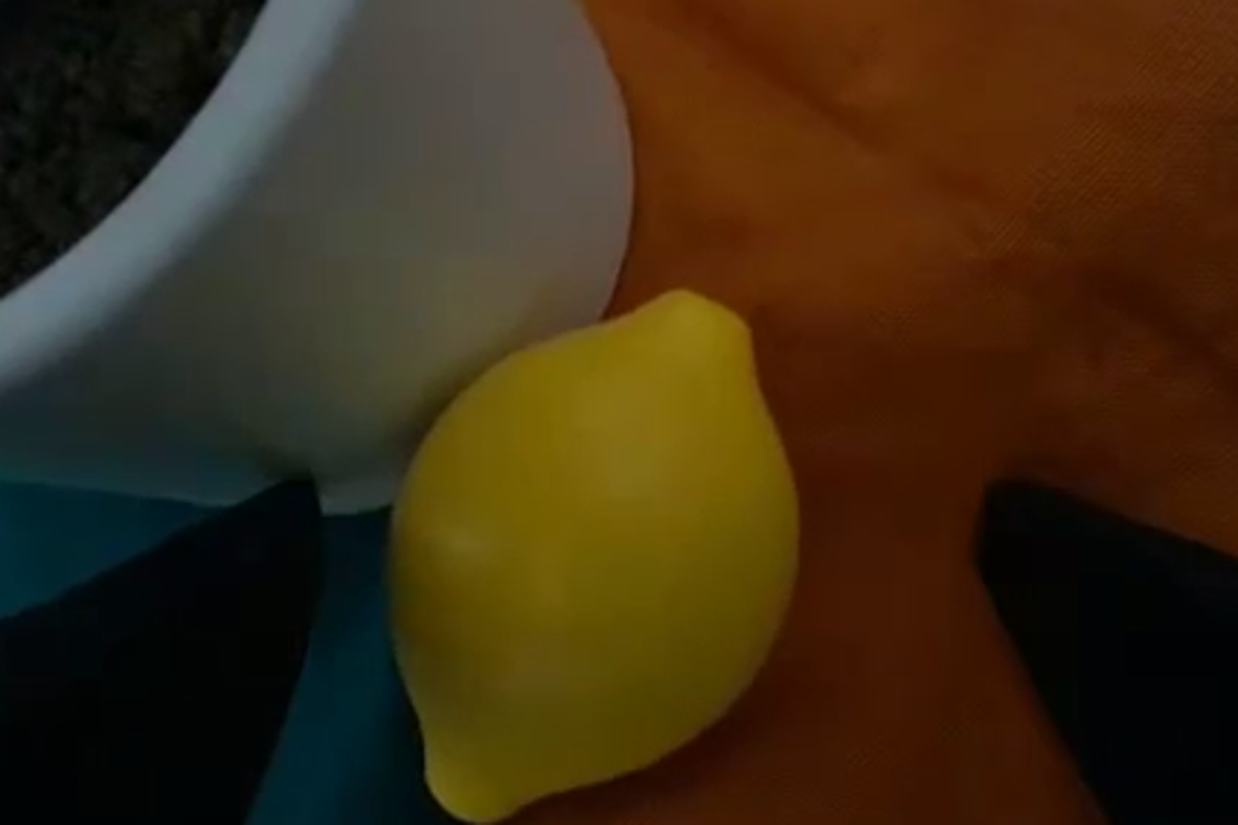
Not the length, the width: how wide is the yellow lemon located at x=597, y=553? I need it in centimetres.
4.5 centimetres
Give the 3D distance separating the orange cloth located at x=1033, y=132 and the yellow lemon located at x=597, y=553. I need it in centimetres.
7.0 centimetres
